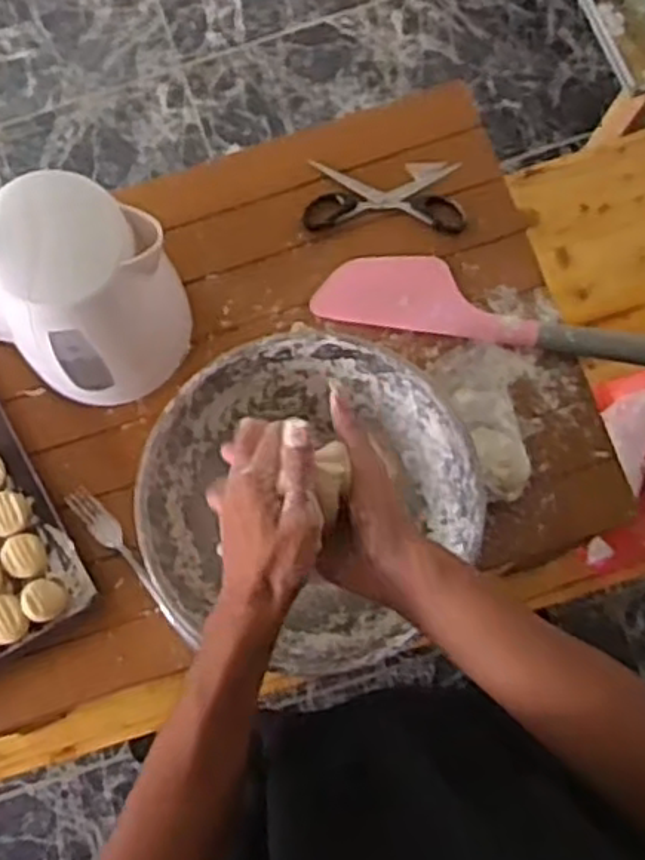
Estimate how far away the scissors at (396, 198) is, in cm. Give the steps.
Opposite edges: (302, 213), (465, 213)
Real size across the line of sight ≈ 15.4 cm
Size in pixels = 465 − 302 = 163 px
Focal length ≈ 900 px
Distance = focal length × real size ÷ size in pixels = 900 × 15.4 ÷ 163 = 85.0 cm
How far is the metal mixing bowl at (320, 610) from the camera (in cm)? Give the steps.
Opposite edges: (133, 503), (486, 503)
Real size across the line of sight ≈ 29.5 cm
Size in pixels = 486 − 133 = 353 px
Distance = focal length × real size ÷ size in pixels = 900 × 29.5 ÷ 353 = 75.2 cm
